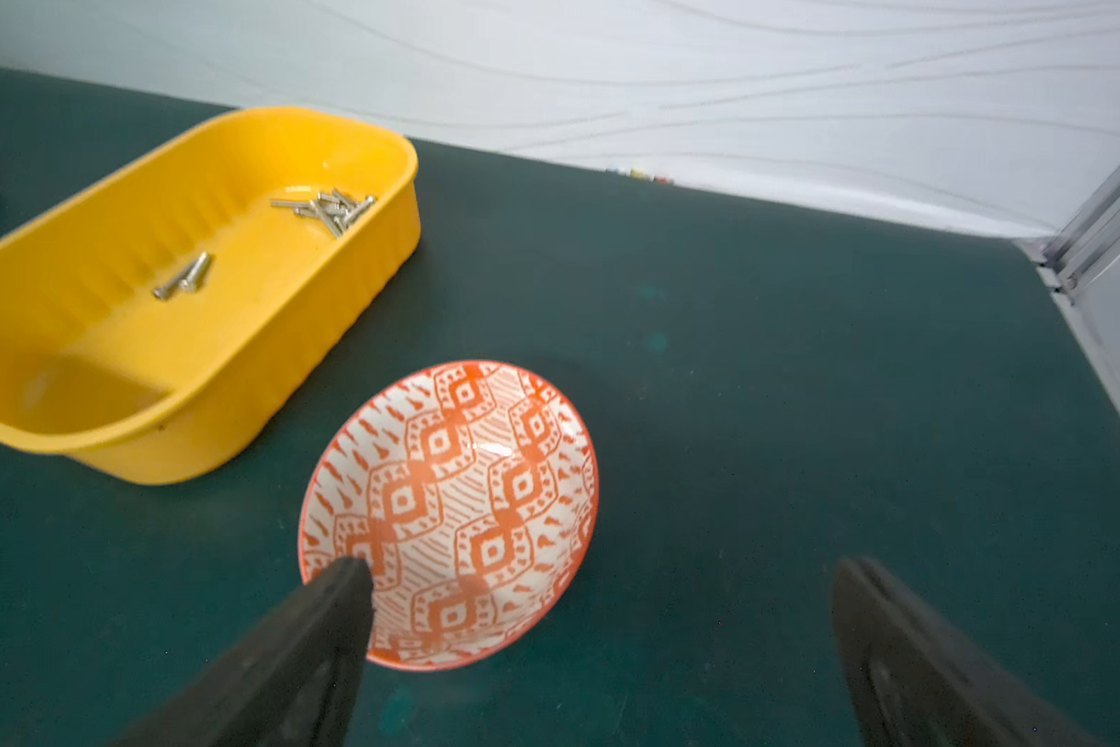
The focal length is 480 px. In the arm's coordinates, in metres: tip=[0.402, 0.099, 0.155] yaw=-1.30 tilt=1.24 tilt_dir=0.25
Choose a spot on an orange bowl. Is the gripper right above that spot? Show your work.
Orange bowl: at (461, 512)
Where the gripper would land: (569, 707)
Gap right in the image ≈ -0.056 m
Gap up in the image ≈ 0.071 m
Image right, in the arm's axes = (cos(yaw), sin(yaw)) = (cos(-1.30), sin(-1.30)) = (0.267, -0.964)
Image up, in the arm's axes = (-sin(yaw), cos(yaw)) = (0.964, 0.267)
Move = gap right × image right + gap up × image up = -0.056 × (0.267, -0.964) + 0.071 × (0.964, 0.267) = (0.053, 0.073) m
Target = tip + move = (0.402, 0.099) + (0.053, 0.073) = (0.455, 0.172) m
Length of the move = √(0.053² + 0.073²) = 0.090 m
Lined up (within 0.02 m)? 0.090 ≥ 0.02, so no
